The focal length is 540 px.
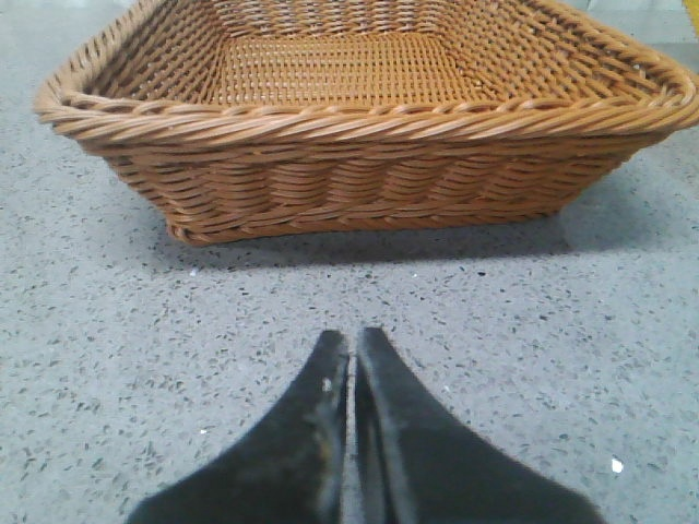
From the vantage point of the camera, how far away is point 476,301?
203mm

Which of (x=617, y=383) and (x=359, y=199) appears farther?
(x=359, y=199)

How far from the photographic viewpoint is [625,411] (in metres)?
0.164

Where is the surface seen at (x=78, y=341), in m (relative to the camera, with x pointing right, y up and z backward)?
(-0.093, -0.034, -0.185)

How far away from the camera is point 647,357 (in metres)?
0.181

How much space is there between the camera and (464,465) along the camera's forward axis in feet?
0.204

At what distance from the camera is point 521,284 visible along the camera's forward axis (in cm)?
21.1

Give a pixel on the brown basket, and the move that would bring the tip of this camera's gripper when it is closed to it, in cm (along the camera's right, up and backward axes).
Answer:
(362, 164), offset (0.5, 6.0, -7.5)

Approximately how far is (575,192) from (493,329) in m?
0.078

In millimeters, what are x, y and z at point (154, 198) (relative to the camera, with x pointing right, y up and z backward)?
(-75, 16, -208)

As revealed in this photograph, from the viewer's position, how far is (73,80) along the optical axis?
19.1 centimetres

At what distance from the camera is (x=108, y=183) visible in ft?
0.888

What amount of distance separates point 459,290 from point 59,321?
0.478ft

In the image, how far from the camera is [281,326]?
19.1 centimetres

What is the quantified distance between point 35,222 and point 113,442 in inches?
5.21

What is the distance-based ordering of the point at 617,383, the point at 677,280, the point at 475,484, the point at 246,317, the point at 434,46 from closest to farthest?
1. the point at 475,484
2. the point at 617,383
3. the point at 246,317
4. the point at 677,280
5. the point at 434,46

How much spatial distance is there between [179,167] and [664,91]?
0.183 meters

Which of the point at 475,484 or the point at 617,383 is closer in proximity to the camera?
the point at 475,484
